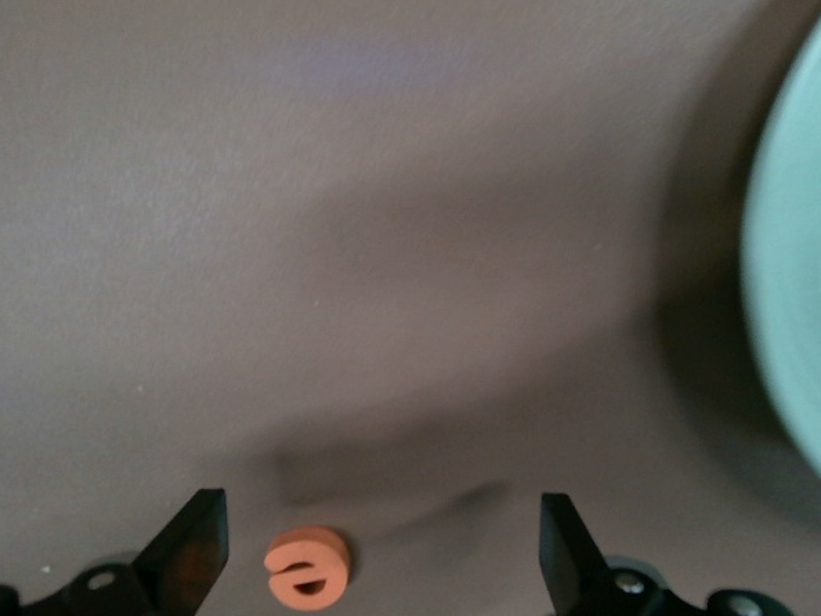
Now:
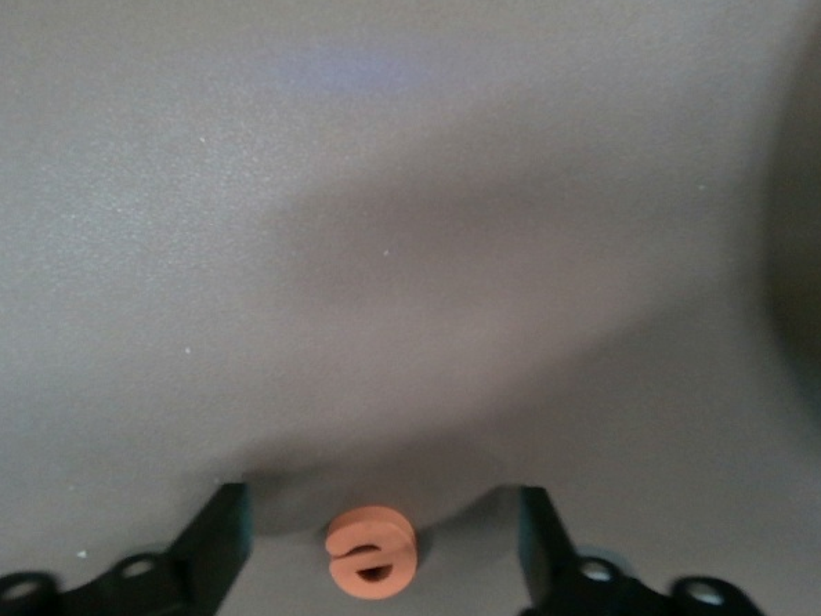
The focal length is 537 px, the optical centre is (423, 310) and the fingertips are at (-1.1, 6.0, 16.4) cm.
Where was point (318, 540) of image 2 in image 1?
[259, 557]
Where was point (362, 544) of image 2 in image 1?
[298, 562]
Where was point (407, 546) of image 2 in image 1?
[338, 563]
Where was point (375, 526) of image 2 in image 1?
[309, 545]
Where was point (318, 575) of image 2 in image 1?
[259, 589]
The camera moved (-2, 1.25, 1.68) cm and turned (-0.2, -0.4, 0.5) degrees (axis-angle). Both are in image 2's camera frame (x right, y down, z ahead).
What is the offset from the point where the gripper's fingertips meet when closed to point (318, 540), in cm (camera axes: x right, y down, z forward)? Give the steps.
Match in image 1: (259, 557)
Lens distortion: small
Corrected for the turn = (259, 557) rotated by (0.2, 0.4, -0.5) degrees = (265, 556)
Disparity in x = 265 − 318 = -53 px
Pixels from centre = 265 − 423 = -158 px
Depth = (focal length × move right − pixels from centre × move ahead) ÷ disparity = (537 × (-2) − (-158) × 1.68) ÷ (-53) = (-1074 − (-265.44)) ÷ (-53) = -808.56 ÷ (-53) = 15.3 cm
Right of the camera = (x − centre x) × depth ÷ focal length = (318 − 423) × 15.3 ÷ 537 = -3.0 cm
Down from the camera = (y − centre y) × depth ÷ focal length = (540 − 310) × 15.3 ÷ 537 = 6.6 cm
Offset = (right, down, depth) − fingertips = (-3.0, 6.6, 15.3) − (-1.1, 6.0, 16.4) = (-1.9, 0.6, -1.1) cm
Would the fingertips close on that exact spot? yes
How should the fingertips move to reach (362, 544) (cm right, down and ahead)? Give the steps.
Match in image 1: (298, 562)
Lens distortion: small
Corrected for the turn = (298, 562) rotated by (0.2, 0.4, -0.5) degrees = (304, 560)
Disparity in x = 304 − 362 = -58 px
Pixels from centre = 304 − 423 = -119 px
Depth = (focal length × move right − pixels from centre × move ahead) ÷ disparity = (537 × (-2) − (-119) × 1.68) ÷ (-58) = (-1074 − (-199.92)) ÷ (-58) = -874.08 ÷ (-58) = 15.1 cm
Right of the camera = (x − centre x) × depth ÷ focal length = (362 − 423) × 15.1 ÷ 537 = -1.7 cm
Down from the camera = (y − centre y) × depth ÷ focal length = (544 − 310) × 15.1 ÷ 537 = 6.6 cm
Offset = (right, down, depth) − fingertips = (-1.7, 6.6, 15.1) − (-1.1, 6.0, 16.4) = (-0.6, 0.6, -1.3) cm
Would the fingertips close on that exact spot? yes
